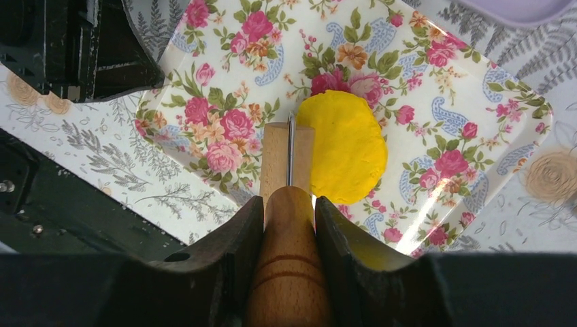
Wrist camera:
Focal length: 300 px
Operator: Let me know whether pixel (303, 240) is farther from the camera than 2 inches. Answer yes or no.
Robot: Yes.
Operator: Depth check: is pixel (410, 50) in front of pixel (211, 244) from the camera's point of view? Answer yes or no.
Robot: No.
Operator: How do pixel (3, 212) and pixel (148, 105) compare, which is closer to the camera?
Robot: Pixel (148, 105).
